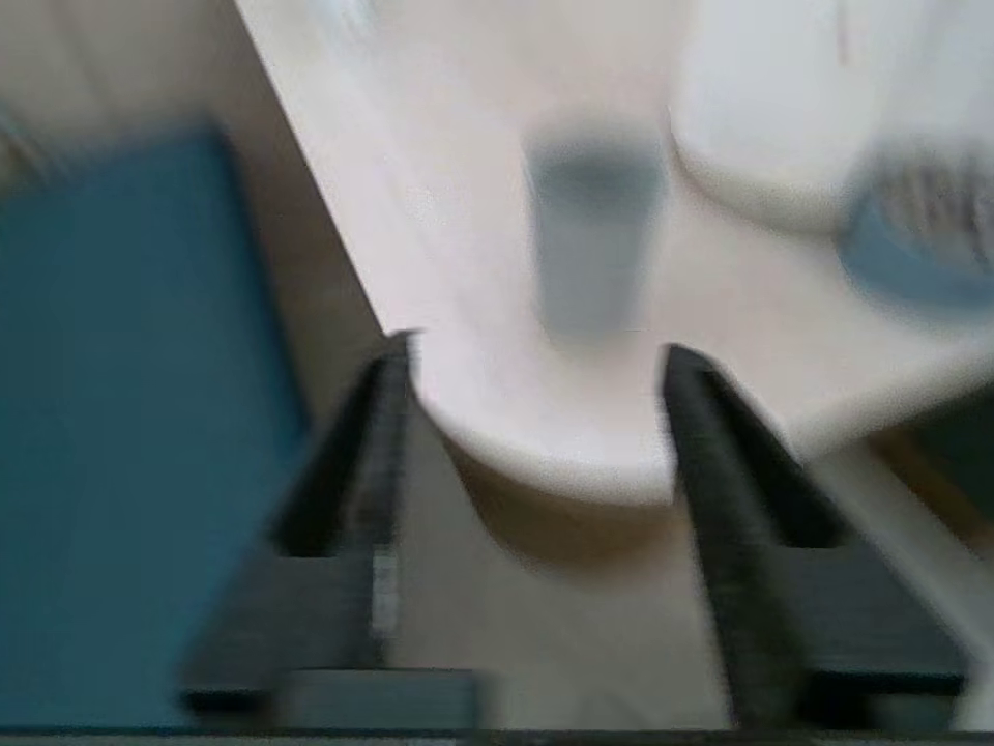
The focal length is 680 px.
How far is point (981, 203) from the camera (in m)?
0.429
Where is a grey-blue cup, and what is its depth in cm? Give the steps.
Pixel: (593, 167)
Opposite edges: (593, 128), (608, 334)
Apparent size = sqrt((608 - 593)^2 + (334 - 128)^2) = 207 px
Physical size ≈ 12.0 cm
Distance = focal length * physical size / apparent size = 680 * 12.0 / 207 = 39.4 cm
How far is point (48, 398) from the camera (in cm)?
81.2
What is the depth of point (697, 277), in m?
0.477
